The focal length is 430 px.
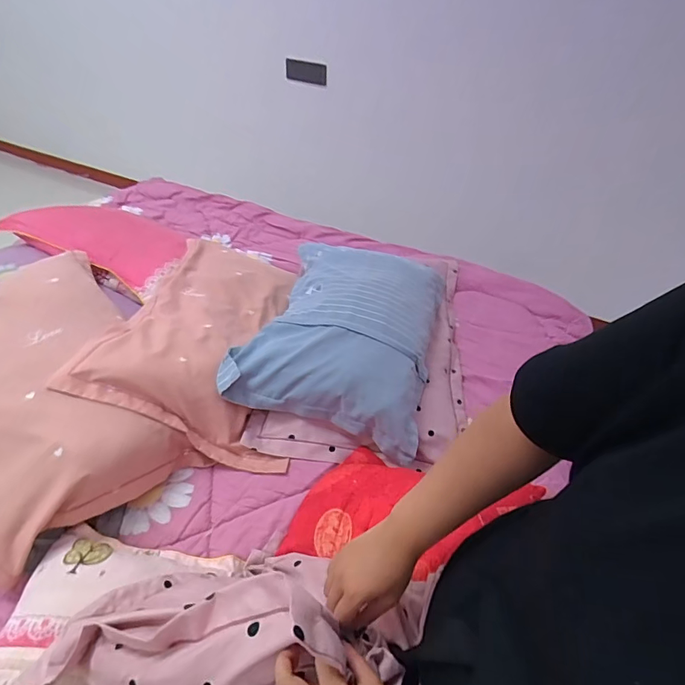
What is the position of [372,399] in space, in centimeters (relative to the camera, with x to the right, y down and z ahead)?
(6.2, 11.5, 86.5)

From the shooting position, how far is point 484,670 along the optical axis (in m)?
0.315

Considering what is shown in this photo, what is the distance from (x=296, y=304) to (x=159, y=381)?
0.357 meters

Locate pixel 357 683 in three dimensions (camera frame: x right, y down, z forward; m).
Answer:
(0.014, 0.315, 0.393)

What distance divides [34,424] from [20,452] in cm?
4.8

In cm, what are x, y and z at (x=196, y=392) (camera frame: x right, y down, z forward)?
(-29.0, 9.9, 85.5)

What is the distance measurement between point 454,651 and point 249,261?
105.6 centimetres

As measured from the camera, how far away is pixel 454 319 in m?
1.191

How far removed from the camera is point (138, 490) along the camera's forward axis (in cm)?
79.4

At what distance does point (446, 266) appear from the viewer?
130.6 centimetres

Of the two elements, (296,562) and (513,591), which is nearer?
(513,591)

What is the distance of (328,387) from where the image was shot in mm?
864

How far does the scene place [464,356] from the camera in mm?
1112

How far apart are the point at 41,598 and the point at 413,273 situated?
0.966 m

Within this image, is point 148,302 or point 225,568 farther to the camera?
point 148,302

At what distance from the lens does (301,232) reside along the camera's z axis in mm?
1461

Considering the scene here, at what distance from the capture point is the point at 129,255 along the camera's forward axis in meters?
1.183

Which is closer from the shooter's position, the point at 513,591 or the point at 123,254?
the point at 513,591

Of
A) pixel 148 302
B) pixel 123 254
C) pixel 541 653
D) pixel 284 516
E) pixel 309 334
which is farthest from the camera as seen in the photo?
pixel 123 254

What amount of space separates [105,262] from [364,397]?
812mm

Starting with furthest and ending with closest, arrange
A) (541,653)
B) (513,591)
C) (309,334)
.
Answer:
(309,334)
(513,591)
(541,653)

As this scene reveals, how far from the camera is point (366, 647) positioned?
0.457 meters

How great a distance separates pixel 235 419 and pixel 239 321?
10.34 inches
